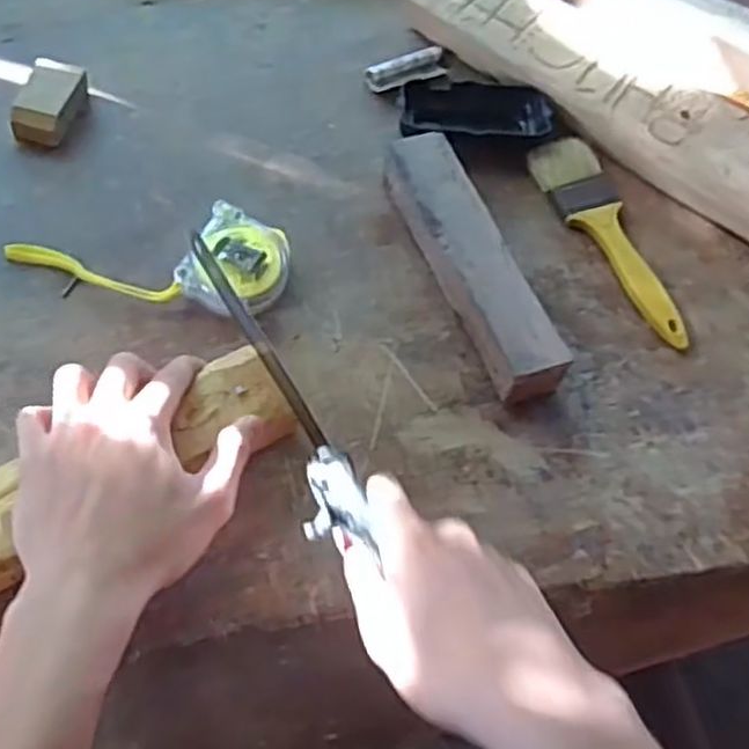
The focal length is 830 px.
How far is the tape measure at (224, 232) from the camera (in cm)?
55.8
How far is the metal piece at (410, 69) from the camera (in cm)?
66.7
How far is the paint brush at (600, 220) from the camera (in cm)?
58.9
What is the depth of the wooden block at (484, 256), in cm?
55.5
